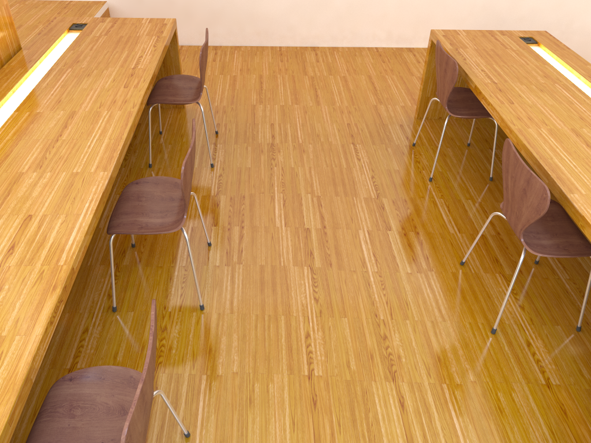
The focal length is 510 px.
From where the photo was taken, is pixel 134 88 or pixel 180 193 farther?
pixel 134 88

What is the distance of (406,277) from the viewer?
2335 mm

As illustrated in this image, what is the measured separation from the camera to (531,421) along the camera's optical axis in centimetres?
178

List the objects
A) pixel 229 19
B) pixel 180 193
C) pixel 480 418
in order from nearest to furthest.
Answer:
pixel 480 418
pixel 180 193
pixel 229 19

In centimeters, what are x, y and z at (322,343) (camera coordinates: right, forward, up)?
(11, 202, -48)

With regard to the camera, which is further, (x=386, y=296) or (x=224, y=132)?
(x=224, y=132)

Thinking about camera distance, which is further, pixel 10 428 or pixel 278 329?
pixel 278 329

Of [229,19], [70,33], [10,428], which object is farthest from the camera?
[229,19]

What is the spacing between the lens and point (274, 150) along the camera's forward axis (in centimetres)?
320

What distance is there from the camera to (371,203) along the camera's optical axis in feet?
9.12

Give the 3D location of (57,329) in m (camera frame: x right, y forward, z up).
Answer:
(-0.95, 2.04, -0.43)

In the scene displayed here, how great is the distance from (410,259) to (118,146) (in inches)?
54.8

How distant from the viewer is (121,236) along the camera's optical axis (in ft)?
8.21

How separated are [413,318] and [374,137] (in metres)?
1.56

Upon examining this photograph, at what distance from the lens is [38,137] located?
2.04 metres

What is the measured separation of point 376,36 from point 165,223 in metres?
3.41

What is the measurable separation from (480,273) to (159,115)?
211 centimetres

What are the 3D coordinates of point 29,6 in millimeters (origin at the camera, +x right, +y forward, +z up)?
(-2177, 4184, 1762)

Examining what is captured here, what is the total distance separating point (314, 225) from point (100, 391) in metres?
1.44

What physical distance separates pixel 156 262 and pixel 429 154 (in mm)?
1821

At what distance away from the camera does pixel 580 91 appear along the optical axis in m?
2.55

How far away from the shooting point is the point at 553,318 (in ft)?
7.10

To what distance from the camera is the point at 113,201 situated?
108 inches
